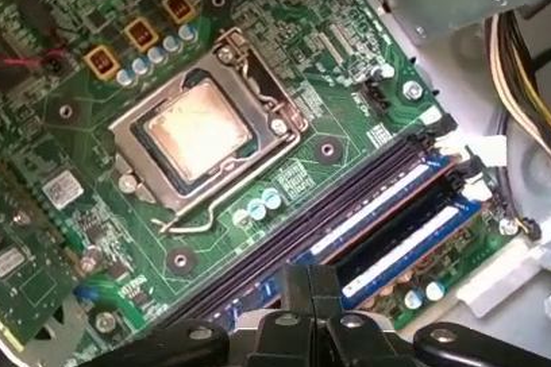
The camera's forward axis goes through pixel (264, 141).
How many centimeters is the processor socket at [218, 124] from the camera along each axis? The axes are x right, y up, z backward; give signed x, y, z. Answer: [-1.9, 0.6, -21.1]
